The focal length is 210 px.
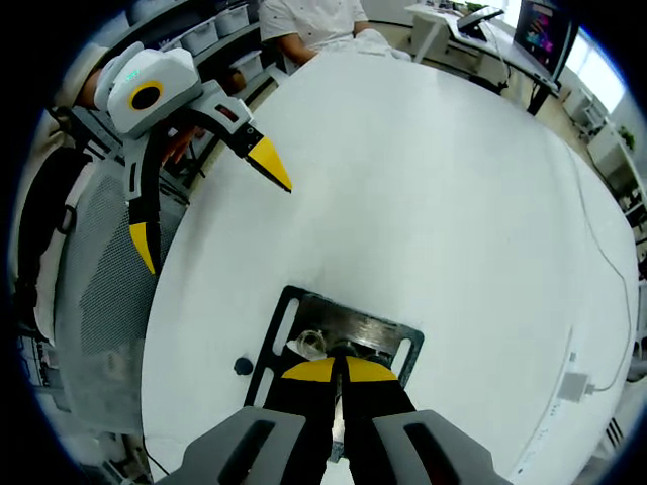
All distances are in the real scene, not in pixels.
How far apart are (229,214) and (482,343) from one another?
31.3 centimetres

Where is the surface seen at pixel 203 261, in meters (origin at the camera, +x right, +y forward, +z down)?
(-0.153, 0.216, 0.005)

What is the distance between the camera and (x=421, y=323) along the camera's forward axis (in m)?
0.180

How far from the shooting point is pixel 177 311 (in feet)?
0.669

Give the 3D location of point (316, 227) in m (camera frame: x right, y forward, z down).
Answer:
(-0.018, 0.213, -0.029)

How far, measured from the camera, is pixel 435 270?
192 mm

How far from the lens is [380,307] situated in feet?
0.616

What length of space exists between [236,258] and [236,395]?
0.151 meters

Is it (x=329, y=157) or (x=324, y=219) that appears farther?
(x=329, y=157)

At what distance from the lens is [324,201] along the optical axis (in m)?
0.220

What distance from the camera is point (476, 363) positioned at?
0.534ft

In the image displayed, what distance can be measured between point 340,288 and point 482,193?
205mm

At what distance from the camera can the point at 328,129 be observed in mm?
249

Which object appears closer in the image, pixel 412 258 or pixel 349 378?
pixel 349 378

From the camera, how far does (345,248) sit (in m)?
0.205

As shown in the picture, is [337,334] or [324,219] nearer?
[337,334]

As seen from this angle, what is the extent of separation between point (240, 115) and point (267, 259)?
13.9cm

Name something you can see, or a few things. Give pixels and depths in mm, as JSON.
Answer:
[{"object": "vial", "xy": [309, 343], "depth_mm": 142}, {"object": "vise", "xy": [274, 338], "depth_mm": 185}]
